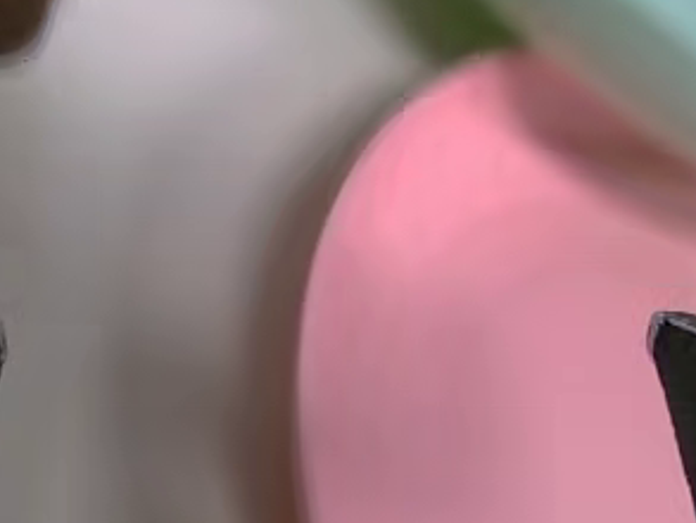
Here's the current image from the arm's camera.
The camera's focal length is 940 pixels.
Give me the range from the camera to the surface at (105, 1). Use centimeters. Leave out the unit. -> 19.6
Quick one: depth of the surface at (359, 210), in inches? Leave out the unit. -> 6.9
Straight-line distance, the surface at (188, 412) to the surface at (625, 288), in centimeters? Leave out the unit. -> 11.0
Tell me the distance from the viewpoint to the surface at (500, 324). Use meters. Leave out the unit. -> 0.193
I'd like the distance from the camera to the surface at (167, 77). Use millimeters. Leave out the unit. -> 193
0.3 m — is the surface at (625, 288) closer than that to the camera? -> Yes
